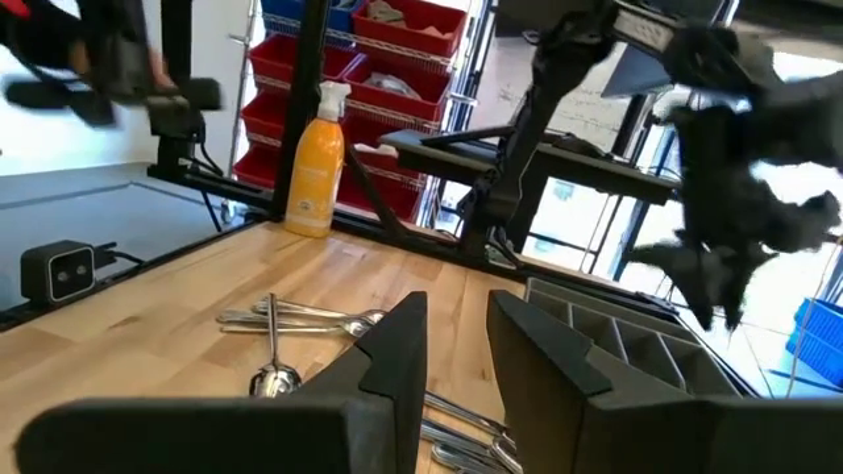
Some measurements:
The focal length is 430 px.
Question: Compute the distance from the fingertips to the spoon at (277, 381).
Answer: roughly 11.2 in

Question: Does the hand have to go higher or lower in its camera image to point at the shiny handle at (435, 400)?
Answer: I'd say down.

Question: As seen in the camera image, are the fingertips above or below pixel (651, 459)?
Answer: The fingertips appear above pixel (651, 459) in the camera image.

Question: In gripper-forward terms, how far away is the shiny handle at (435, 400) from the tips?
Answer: About 8.4 in.

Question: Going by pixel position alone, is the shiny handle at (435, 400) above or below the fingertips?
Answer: The shiny handle at (435, 400) appears below the fingertips in the picture.

